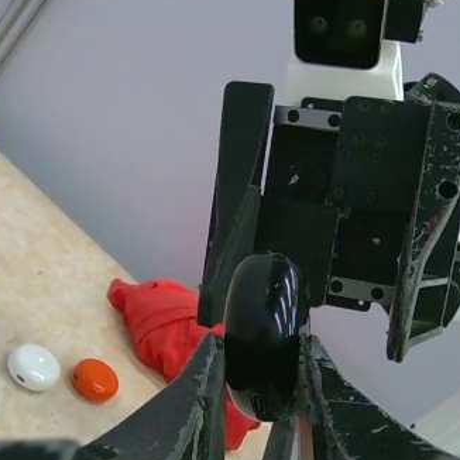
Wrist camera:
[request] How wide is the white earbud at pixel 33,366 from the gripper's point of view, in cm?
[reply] ~4.6 centimeters
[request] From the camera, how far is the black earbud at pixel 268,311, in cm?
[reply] ~14.0 centimeters
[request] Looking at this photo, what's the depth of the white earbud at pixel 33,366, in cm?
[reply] ~50.2 centimeters
